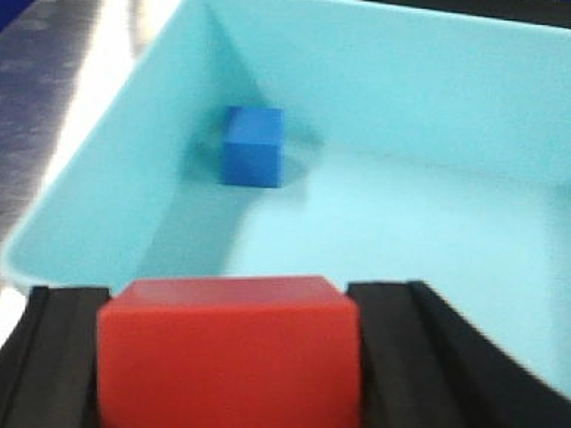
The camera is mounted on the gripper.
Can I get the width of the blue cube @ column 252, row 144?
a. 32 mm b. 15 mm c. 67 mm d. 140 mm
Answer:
a
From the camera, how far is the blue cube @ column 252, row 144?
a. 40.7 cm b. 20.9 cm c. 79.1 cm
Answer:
a
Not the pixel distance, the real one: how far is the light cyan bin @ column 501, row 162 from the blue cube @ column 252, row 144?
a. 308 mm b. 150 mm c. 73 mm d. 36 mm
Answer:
b
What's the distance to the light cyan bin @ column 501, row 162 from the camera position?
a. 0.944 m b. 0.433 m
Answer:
b
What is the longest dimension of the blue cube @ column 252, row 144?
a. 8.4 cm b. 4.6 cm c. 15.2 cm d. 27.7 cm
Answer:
b
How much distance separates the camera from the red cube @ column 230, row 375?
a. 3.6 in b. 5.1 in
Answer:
a
